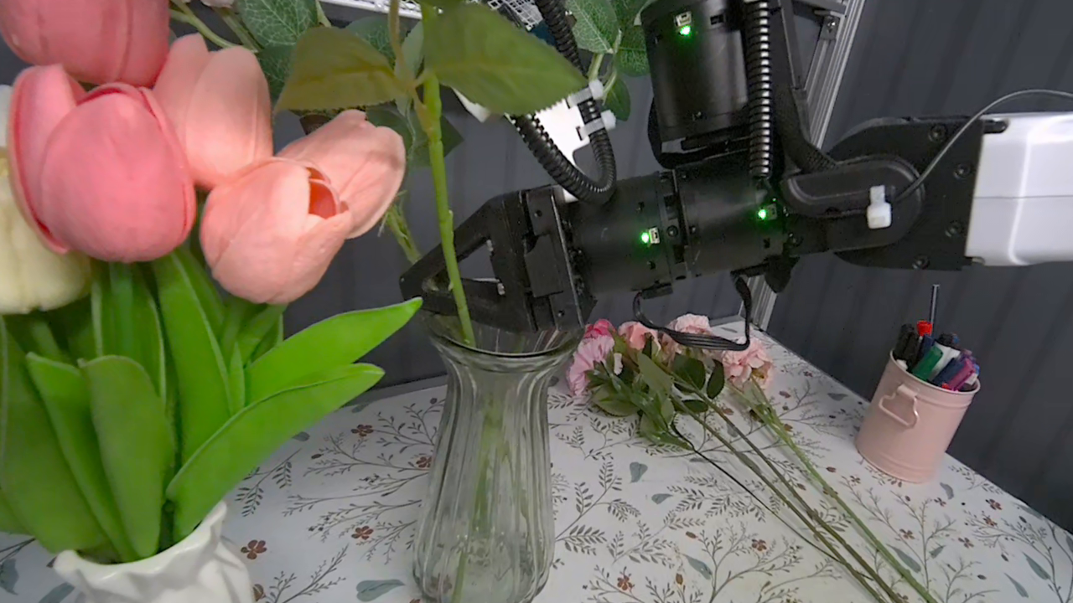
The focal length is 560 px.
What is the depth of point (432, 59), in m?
0.163
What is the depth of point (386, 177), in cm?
20.5
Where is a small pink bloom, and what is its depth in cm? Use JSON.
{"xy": [85, 14], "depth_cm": 14.9}
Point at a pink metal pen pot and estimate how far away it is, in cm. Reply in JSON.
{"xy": [917, 412], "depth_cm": 60.2}
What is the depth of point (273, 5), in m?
0.262
